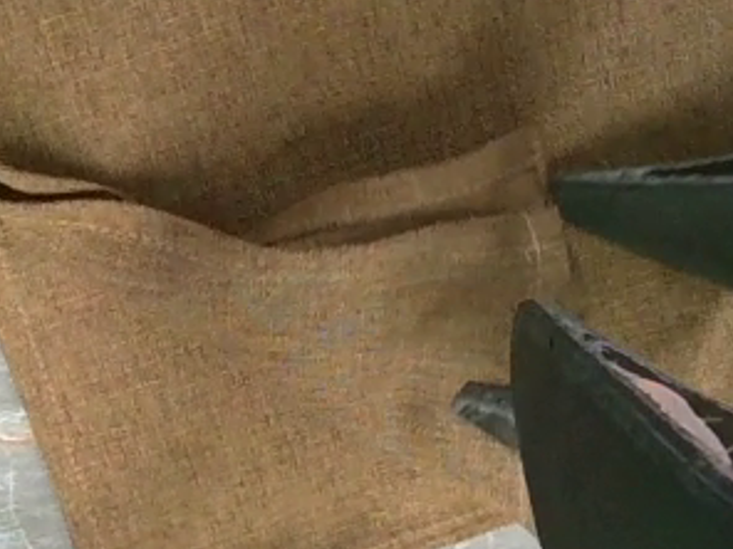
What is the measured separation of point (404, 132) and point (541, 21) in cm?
4.3

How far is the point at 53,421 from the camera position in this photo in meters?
0.281

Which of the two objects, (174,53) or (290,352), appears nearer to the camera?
(174,53)

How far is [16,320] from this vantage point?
262mm

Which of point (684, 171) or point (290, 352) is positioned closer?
point (684, 171)

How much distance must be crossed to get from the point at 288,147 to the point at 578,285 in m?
0.090

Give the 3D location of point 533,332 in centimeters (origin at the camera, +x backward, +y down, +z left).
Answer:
(-14.1, 0.7, -2.1)

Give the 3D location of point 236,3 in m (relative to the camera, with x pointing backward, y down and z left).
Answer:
(-0.240, -0.062, 0.030)

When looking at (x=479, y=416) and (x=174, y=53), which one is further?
(x=479, y=416)

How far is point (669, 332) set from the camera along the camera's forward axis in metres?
0.311

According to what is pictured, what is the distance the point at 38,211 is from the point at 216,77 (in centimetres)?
5.2

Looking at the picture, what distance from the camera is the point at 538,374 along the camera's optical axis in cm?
13.9

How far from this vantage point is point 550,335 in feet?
0.445

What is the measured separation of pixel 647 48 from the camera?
0.278 meters

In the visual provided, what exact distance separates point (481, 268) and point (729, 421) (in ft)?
0.569

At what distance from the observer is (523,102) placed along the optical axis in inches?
10.67

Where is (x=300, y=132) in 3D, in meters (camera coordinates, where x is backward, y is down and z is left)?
(-0.260, -0.035, 0.017)

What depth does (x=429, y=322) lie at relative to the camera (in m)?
0.280

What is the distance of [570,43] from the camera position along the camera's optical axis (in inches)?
10.67

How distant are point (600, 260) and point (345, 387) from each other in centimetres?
7.6

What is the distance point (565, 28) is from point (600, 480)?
6.87 inches
